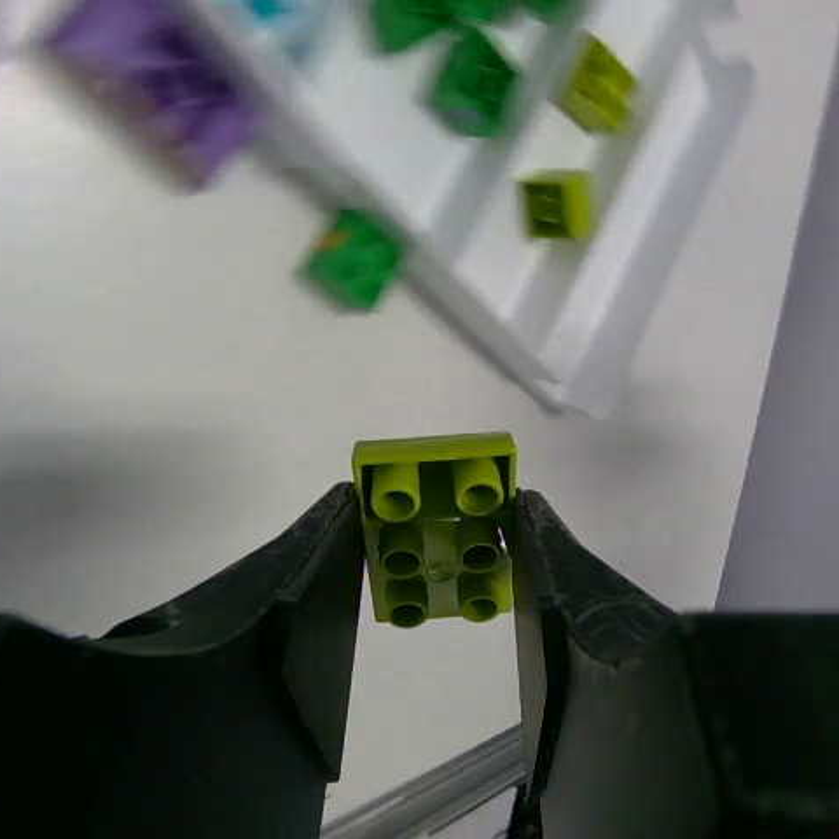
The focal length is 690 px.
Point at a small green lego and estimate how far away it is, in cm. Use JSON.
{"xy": [355, 261], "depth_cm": 27.3}
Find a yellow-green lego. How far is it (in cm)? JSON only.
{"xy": [436, 497], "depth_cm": 13.9}
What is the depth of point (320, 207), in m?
0.279
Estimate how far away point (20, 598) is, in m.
0.233
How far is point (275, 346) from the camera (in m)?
0.282
